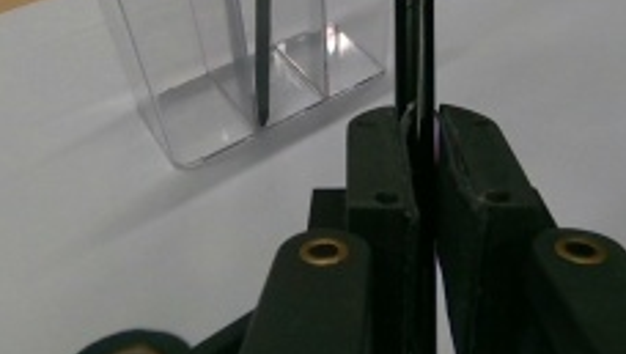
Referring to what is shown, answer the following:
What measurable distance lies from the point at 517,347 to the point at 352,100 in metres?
0.246

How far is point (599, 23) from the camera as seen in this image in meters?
0.347

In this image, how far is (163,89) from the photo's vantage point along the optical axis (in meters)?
0.250

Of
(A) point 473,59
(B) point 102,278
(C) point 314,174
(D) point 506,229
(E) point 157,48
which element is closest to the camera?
(D) point 506,229

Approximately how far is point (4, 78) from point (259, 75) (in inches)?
6.34

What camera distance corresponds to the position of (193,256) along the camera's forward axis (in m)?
0.259

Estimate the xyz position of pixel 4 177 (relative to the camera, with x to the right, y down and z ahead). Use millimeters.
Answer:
(-146, -1, 293)

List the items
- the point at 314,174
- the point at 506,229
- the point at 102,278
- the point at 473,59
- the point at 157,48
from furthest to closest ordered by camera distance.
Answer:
the point at 473,59
the point at 314,174
the point at 102,278
the point at 157,48
the point at 506,229

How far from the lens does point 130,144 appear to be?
30.2 cm

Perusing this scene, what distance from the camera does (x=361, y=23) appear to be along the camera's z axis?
11.31 inches

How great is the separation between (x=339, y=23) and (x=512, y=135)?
0.104 metres

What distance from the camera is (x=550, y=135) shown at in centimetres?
29.2

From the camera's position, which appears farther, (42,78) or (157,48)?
(42,78)

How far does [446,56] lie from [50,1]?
25.4 cm

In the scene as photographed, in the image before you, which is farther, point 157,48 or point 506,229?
point 157,48

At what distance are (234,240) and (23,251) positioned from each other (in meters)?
0.090

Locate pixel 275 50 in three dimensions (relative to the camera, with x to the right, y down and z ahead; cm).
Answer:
(-1.6, -5.8, 26.7)

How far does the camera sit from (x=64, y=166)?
29.5cm

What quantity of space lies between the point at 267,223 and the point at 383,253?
19.6cm

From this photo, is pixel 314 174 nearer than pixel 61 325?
No

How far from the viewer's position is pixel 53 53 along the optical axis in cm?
35.0

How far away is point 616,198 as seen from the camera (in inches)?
10.45

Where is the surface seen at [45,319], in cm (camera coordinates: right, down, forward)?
(-10.4, 5.5, 24.5)
